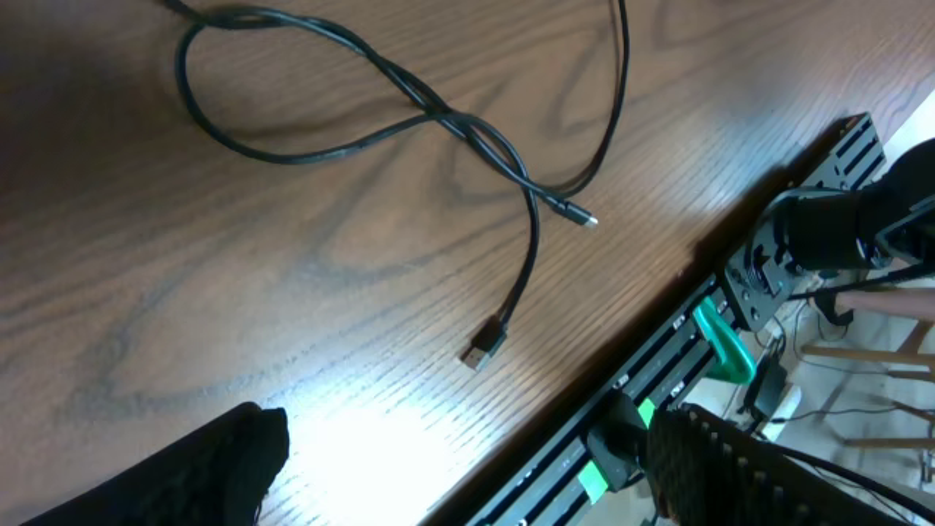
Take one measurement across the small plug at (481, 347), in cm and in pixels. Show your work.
Real size ≈ 3.5 cm
Edges: (467, 365), (501, 323)
Size in pixels = sqrt((501 - 467)^2 + (365 - 323)^2) = 54 px
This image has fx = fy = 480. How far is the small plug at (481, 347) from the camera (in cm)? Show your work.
Distance = focal length * real size / size in pixels = 480 * 3.5 / 54 = 31.1 cm
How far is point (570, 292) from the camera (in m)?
0.337
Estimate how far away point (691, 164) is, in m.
0.399
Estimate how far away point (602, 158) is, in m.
0.354
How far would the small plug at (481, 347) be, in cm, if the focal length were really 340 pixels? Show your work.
Distance = focal length * real size / size in pixels = 340 * 3.5 / 54 = 22.0 cm
